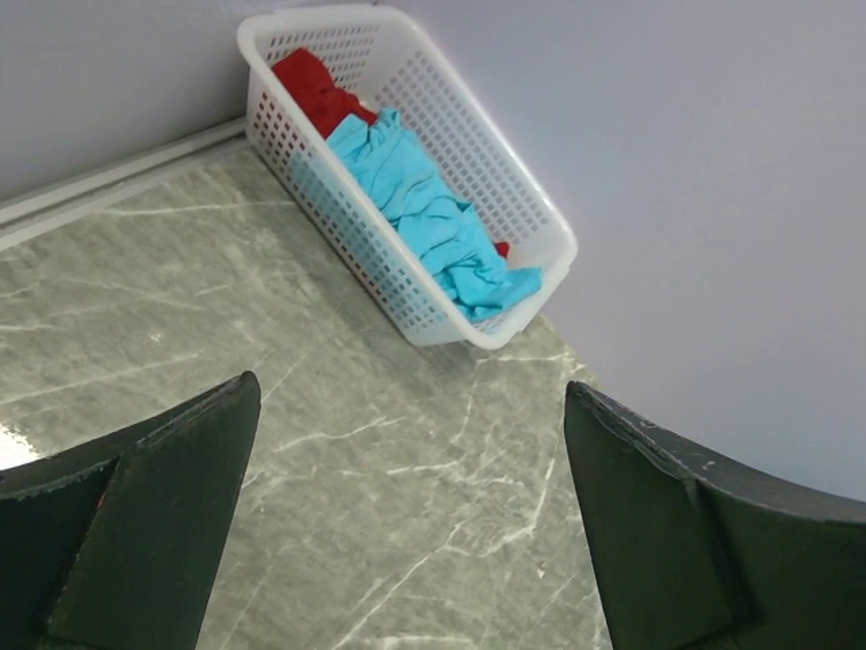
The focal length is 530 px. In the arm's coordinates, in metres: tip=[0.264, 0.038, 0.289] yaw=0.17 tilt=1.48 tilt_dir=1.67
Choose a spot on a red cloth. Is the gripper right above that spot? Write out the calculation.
Red cloth: pixel (311, 88)
Where the gripper would land: (145, 537)
Offset right in the image ≈ 0.013 m
Offset up in the image ≈ 0.383 m
Image right, in the arm's axes = (cos(yaw), sin(yaw)) = (cos(0.17), sin(0.17)) = (0.986, 0.169)
Image up, in the arm's axes = (-sin(yaw), cos(yaw)) = (-0.169, 0.986)
Move = offset right × image right + offset up × image up = 0.013 × (0.986, 0.169) + 0.383 × (-0.169, 0.986) = (-0.052, 0.380) m
Goal = tip + move = (0.264, 0.038) + (-0.052, 0.380) = (0.212, 0.418) m
Length of the move = √((-0.052)² + 0.380²) = 0.384 m
Lined up (within 0.02 m)? 0.384 ≥ 0.02, so no
